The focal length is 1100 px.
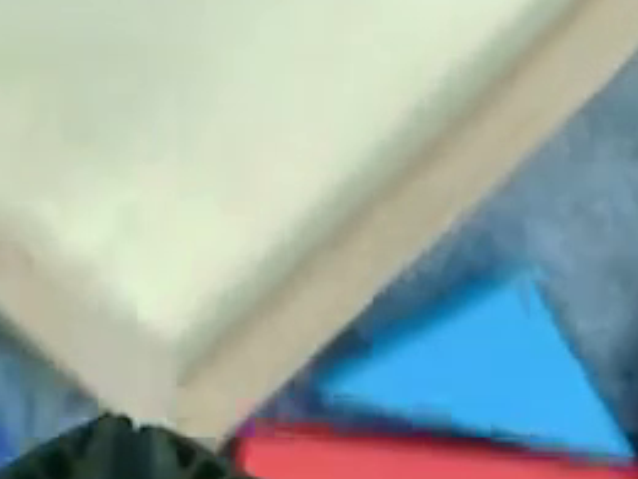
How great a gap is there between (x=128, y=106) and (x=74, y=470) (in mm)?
60

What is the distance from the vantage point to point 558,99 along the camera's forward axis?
5.90 inches

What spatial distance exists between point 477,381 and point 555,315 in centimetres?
1.7

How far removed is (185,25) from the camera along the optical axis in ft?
0.489

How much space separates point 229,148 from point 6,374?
0.152 ft

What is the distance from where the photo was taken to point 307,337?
0.501ft

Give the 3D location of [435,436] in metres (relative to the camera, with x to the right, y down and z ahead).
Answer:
(0.017, 0.028, 0.162)

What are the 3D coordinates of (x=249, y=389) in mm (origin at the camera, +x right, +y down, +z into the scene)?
(-10, 21, 153)

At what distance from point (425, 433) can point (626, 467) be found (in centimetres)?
2.8

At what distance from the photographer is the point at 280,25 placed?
150 mm

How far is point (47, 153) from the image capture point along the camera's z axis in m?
0.150

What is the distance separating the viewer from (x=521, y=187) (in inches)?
6.30

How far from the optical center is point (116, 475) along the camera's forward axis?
0.361 ft

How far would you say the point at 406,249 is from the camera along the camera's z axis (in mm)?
152

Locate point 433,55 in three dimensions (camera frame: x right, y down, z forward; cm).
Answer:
(1.5, -2.5, 15.3)

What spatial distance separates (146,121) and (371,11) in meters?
0.034

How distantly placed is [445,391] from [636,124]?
1.80 inches

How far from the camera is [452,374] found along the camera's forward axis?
0.510ft
